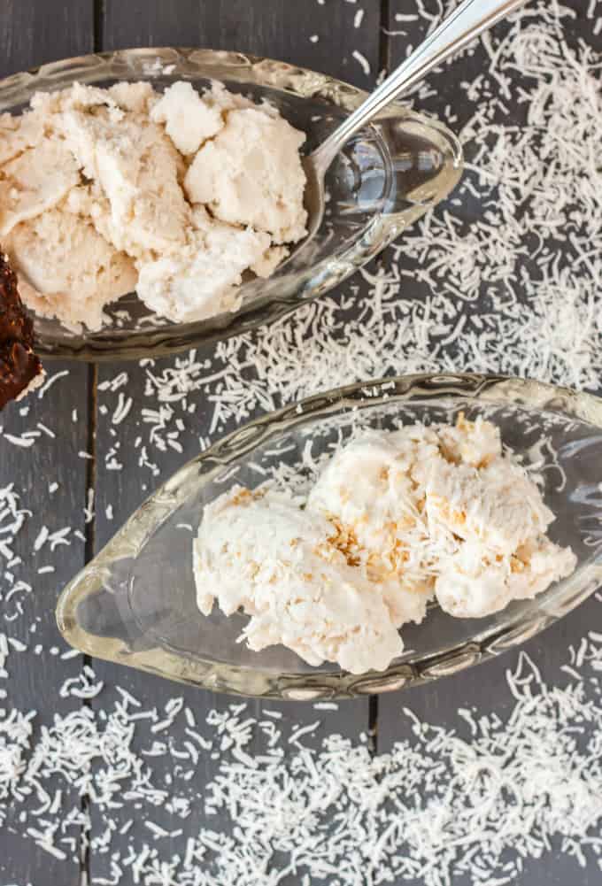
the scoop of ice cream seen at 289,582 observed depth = 41 cm.
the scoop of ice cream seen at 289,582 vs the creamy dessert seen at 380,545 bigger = The creamy dessert.
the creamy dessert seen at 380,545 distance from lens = 42 cm.
